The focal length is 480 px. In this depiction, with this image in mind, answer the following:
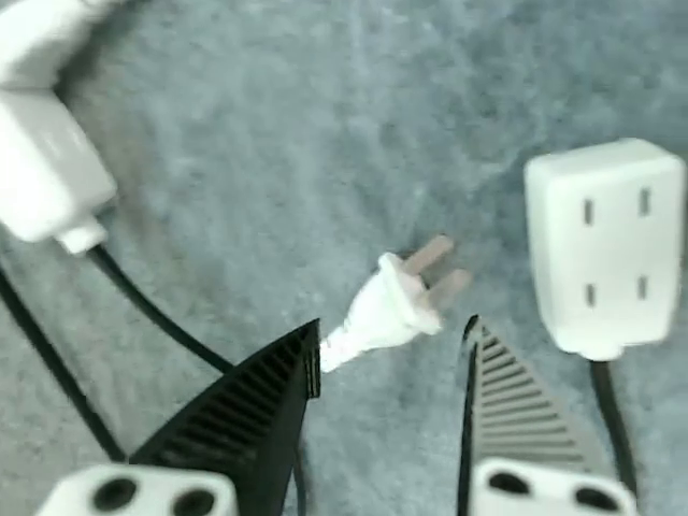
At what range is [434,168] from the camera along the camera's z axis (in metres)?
0.127

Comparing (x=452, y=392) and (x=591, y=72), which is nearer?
(x=591, y=72)

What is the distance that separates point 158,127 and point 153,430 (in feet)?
0.360

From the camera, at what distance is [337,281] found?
14.3cm

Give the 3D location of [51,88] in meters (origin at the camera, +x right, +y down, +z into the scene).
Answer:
(-0.077, -0.045, 0.128)

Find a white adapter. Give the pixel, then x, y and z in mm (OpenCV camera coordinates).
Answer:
[43,171], at (-71, -21, 116)

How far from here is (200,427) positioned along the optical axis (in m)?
0.090

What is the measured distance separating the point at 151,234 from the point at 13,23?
0.062m

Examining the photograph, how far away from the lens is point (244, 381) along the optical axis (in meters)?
0.103

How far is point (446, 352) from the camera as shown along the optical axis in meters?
0.148

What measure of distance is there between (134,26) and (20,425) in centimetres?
15.5

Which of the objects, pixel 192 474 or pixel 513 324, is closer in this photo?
pixel 192 474

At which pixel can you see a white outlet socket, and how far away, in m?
(603, 245), 0.110 m

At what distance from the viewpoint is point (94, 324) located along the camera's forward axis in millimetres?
162

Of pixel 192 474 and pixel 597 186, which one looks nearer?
pixel 192 474

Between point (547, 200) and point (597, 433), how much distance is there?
0.087 meters

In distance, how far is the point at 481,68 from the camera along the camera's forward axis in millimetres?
117

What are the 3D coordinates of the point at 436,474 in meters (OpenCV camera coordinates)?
(0.032, 0.074, 0.166)

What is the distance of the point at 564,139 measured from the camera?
0.397 ft

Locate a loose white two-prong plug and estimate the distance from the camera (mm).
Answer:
(406, 301), 127 mm
